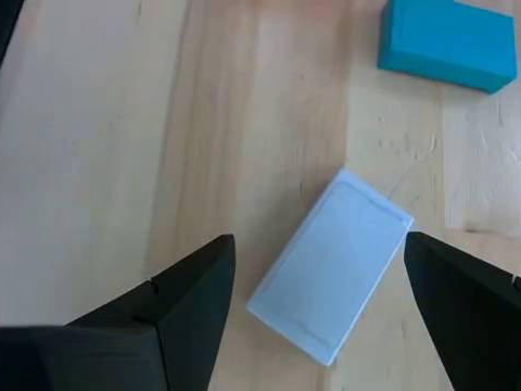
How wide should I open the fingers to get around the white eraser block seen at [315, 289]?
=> 3.4 cm
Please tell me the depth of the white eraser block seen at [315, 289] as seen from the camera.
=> 12.3 cm
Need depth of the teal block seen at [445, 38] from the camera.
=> 15.8 cm
